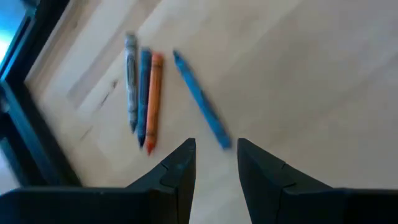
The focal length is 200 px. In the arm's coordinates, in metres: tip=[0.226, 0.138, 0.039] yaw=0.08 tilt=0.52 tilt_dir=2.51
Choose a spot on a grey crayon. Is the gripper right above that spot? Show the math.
Grey crayon: at (131, 81)
Spot straight below the gripper: (239, 136)
Error right in the image ≈ -0.100 m
Error up in the image ≈ 0.047 m
Image right, in the arm's axes = (cos(yaw), sin(yaw)) = (cos(0.08), sin(0.08)) = (0.997, 0.080)
Image up, in the arm's axes = (-sin(yaw), cos(yaw)) = (-0.080, 0.997)
Move = error right × image right + error up × image up = -0.100 × (0.997, 0.080) + 0.047 × (-0.080, 0.997) = (-0.103, 0.039) m
New position = tip + move = (0.226, 0.138) + (-0.103, 0.039) = (0.123, 0.177) m
Length of the move = √((-0.103)² + 0.039²) = 0.110 m
Lined up (within 0.02 m)? 0.110 ≥ 0.02, so no
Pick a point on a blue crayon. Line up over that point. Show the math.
Blue crayon: at (143, 93)
Spot straight below the gripper: (239, 136)
Error right in the image ≈ -0.084 m
Error up in the image ≈ 0.035 m
Image right, in the arm's axes = (cos(yaw), sin(yaw)) = (cos(0.08), sin(0.08)) = (0.997, 0.080)
Image up, in the arm's axes = (-sin(yaw), cos(yaw)) = (-0.080, 0.997)
Move = error right × image right + error up × image up = -0.084 × (0.997, 0.080) + 0.035 × (-0.080, 0.997) = (-0.087, 0.028) m
New position = tip + move = (0.226, 0.138) + (-0.087, 0.028) = (0.139, 0.166) m
Length of the move = √((-0.087)² + 0.028²) = 0.091 m
Lined up to begin with (within 0.02 m)? 0.091 ≥ 0.02, so no
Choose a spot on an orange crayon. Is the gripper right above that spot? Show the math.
Orange crayon: at (154, 100)
Spot straight below the gripper: (239, 136)
Error right in the image ≈ -0.075 m
Error up in the image ≈ 0.029 m
Image right, in the arm's axes = (cos(yaw), sin(yaw)) = (cos(0.08), sin(0.08)) = (0.997, 0.080)
Image up, in the arm's axes = (-sin(yaw), cos(yaw)) = (-0.080, 0.997)
Move = error right × image right + error up × image up = -0.075 × (0.997, 0.080) + 0.029 × (-0.080, 0.997) = (-0.077, 0.023) m
New position = tip + move = (0.226, 0.138) + (-0.077, 0.023) = (0.149, 0.161) m
Length of the move = √((-0.077)² + 0.023²) = 0.080 m
Lined up (within 0.02 m)? 0.080 ≥ 0.02, so no
